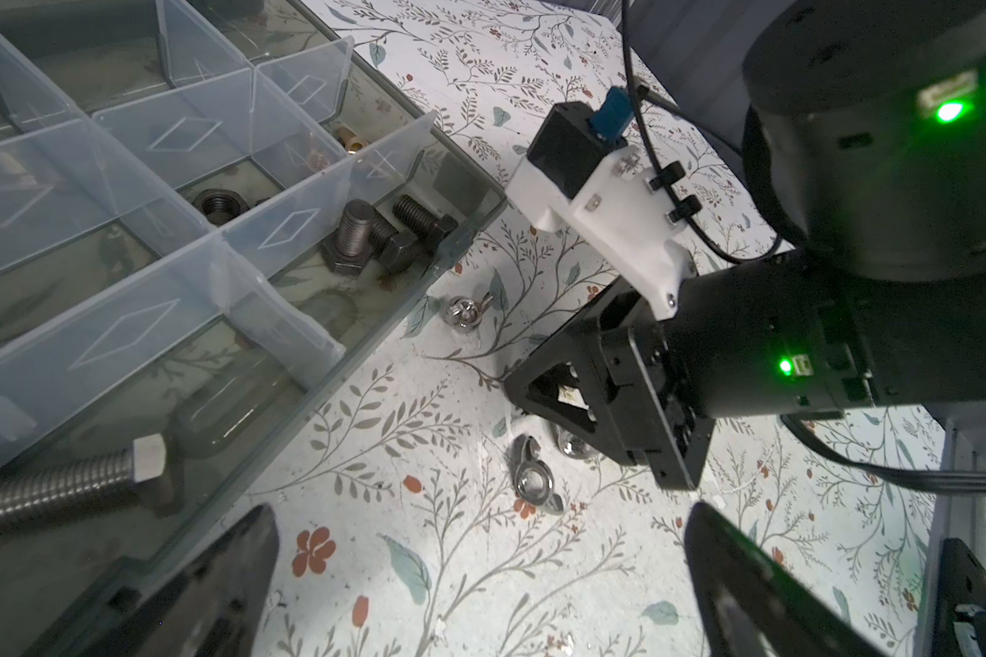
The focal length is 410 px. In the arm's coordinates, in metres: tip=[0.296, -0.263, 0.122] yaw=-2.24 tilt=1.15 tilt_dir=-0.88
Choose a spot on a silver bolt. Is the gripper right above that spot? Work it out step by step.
Silver bolt: at (66, 483)
Spot straight below the gripper: (372, 565)
Error right in the image ≈ -0.106 m
Error up in the image ≈ 0.016 m
Image right, in the arm's axes = (cos(yaw), sin(yaw)) = (cos(-2.24), sin(-2.24)) = (-0.620, -0.784)
Image up, in the arm's axes = (-sin(yaw), cos(yaw)) = (0.784, -0.620)
Move = error right × image right + error up × image up = -0.106 × (-0.620, -0.784) + 0.016 × (0.784, -0.620) = (0.078, 0.073) m
Target = tip + move = (0.296, -0.263) + (0.078, 0.073) = (0.374, -0.190) m
Length of the move = √(0.078² + 0.073²) = 0.107 m
Lined up (within 0.02 m)? 0.107 ≥ 0.02, so no
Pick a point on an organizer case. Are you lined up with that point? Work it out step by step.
Organizer case: at (466, 230)
Spot straight below the gripper: (372, 565)
Error right in the image ≈ 0.017 m
Error up in the image ≈ 0.143 m
Image right, in the arm's axes = (cos(yaw), sin(yaw)) = (cos(-2.24), sin(-2.24)) = (-0.620, -0.784)
Image up, in the arm's axes = (-sin(yaw), cos(yaw)) = (0.784, -0.620)
Move = error right × image right + error up × image up = 0.017 × (-0.620, -0.784) + 0.143 × (0.784, -0.620) = (0.102, -0.102) m
Target = tip + move = (0.296, -0.263) + (0.102, -0.102) = (0.398, -0.365) m
Length of the move = √(0.102² + (-0.102)²) = 0.144 m
Lined up (within 0.02 m)? 0.144 ≥ 0.02, so no
